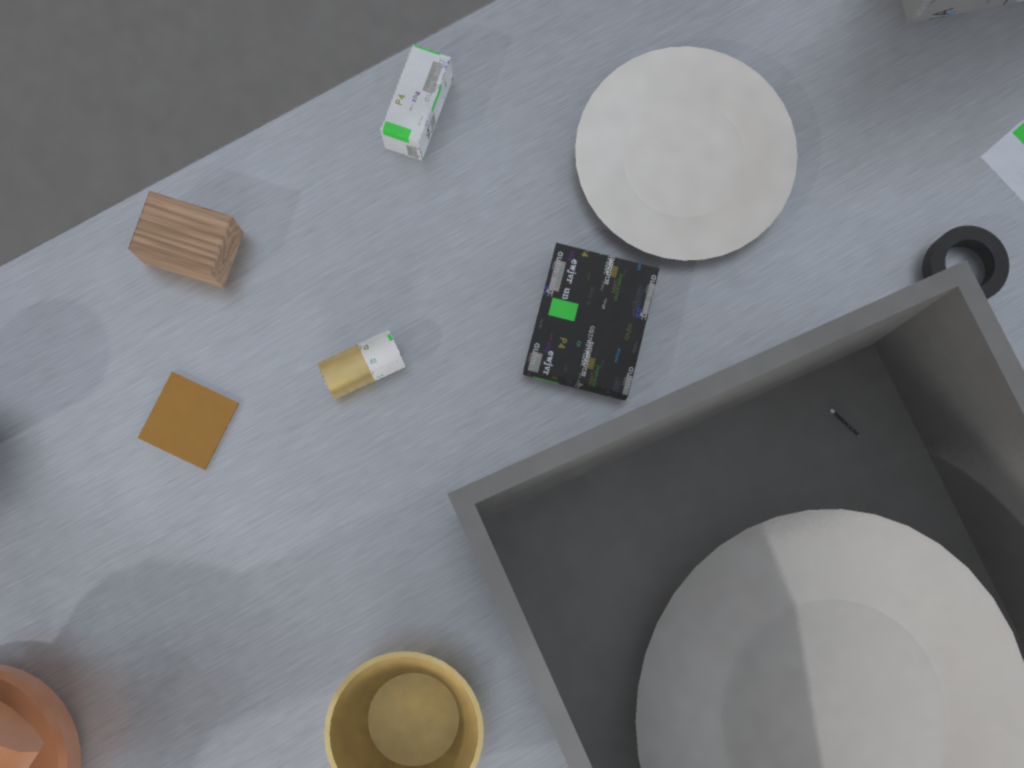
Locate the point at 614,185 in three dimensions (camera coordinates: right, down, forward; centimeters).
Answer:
(6.7, -13.0, 89.5)

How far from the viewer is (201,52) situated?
190.5 cm

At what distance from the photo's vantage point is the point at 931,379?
2.678ft

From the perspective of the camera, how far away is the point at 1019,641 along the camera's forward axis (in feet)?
2.819

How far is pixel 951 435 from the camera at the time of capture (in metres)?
0.824

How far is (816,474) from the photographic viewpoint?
874 millimetres

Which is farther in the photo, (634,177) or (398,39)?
(398,39)

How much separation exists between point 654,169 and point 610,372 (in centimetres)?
14.4

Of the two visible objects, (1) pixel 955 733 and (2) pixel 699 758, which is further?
(2) pixel 699 758

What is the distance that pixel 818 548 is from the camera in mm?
794

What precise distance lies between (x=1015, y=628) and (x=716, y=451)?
21.6 centimetres

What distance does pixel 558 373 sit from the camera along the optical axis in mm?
861

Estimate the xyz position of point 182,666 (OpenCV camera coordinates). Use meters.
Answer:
(-0.206, 0.176, 0.856)

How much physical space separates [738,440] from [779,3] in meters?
0.299

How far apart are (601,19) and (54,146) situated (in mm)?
1184

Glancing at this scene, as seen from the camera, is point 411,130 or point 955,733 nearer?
point 955,733

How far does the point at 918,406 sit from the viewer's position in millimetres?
857
